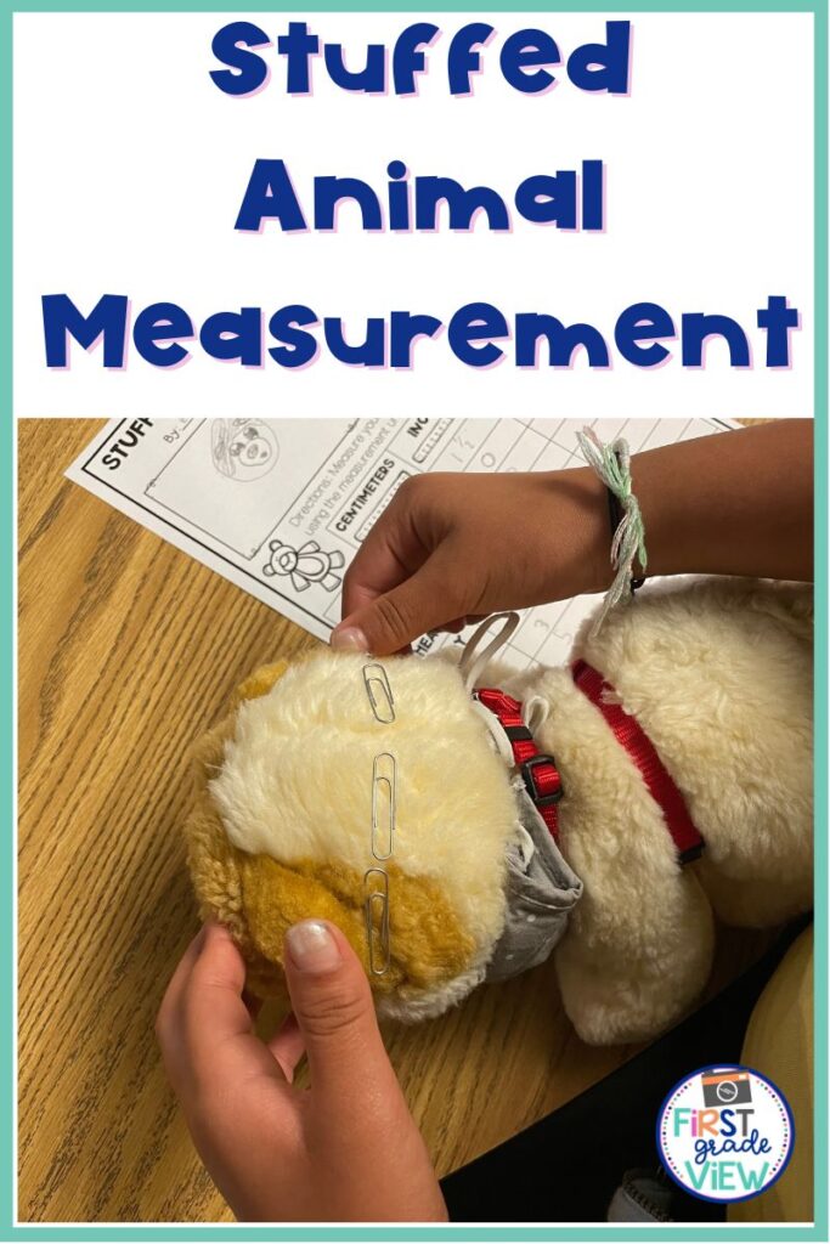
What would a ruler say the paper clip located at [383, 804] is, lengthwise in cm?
2.9 cm
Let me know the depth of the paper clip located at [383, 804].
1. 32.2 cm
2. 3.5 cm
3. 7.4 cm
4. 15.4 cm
1
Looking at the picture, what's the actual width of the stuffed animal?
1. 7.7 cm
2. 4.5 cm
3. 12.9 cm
3
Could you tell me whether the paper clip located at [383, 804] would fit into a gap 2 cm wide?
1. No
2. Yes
2
